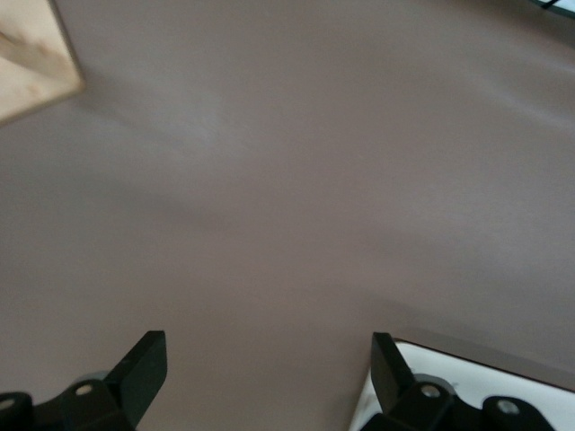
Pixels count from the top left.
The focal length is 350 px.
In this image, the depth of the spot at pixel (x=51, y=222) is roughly 18.9 in.
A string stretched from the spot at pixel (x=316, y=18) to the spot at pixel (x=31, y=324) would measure 22.6 in.
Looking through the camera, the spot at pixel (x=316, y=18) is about 16.9 in away.
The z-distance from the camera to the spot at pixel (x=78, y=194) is 18.6 in.
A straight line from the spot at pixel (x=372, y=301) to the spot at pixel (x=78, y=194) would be 16.7 in long.
